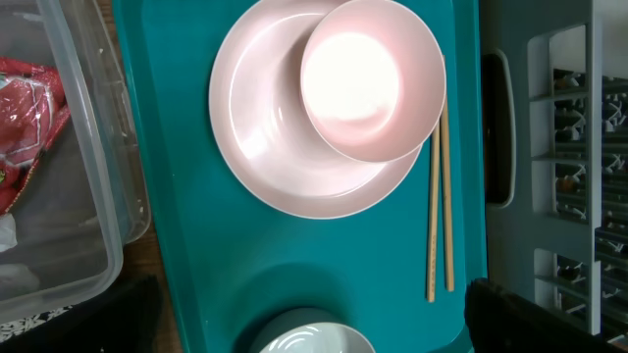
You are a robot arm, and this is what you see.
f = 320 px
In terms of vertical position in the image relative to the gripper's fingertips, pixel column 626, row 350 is further down.
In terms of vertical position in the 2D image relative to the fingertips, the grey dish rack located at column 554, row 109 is further up.
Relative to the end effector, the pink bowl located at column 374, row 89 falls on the right.
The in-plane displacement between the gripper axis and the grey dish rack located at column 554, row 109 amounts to 202 mm to the right and 7 mm up.
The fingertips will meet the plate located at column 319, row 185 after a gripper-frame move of 4 mm to the right, 57 mm down and 176 mm forward.
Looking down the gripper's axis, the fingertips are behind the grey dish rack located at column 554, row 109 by 193 mm.
